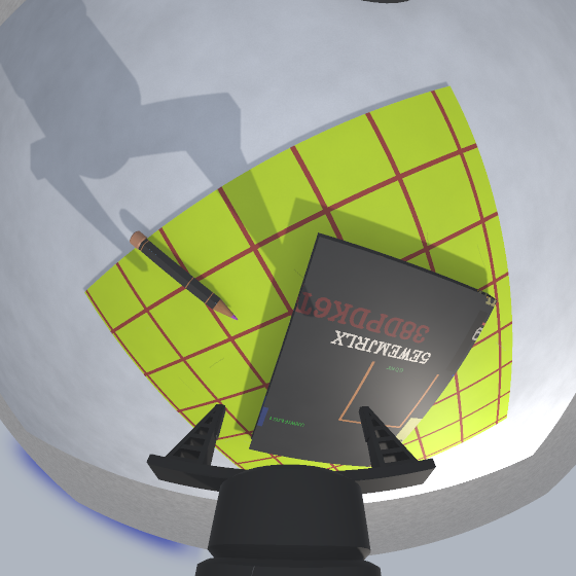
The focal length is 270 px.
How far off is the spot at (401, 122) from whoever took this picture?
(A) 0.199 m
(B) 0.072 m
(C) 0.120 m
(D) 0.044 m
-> (C) 0.120 m
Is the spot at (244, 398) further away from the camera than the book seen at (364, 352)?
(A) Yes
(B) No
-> (A) Yes
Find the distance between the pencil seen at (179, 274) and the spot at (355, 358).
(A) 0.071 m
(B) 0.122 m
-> (B) 0.122 m
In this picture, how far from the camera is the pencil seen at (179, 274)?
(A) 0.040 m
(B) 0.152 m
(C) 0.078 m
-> (B) 0.152 m
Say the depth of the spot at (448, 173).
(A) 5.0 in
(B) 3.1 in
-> (A) 5.0 in
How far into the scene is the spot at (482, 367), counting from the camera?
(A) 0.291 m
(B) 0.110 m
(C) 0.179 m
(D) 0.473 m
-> (C) 0.179 m
